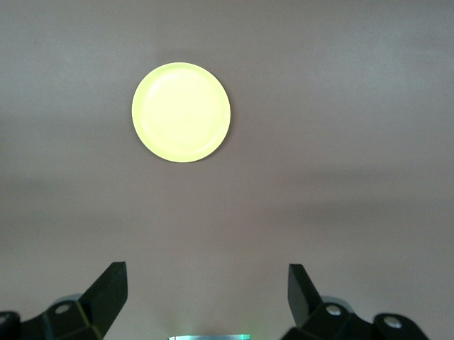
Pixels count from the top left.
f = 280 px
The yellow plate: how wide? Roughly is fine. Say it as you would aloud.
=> nineteen centimetres
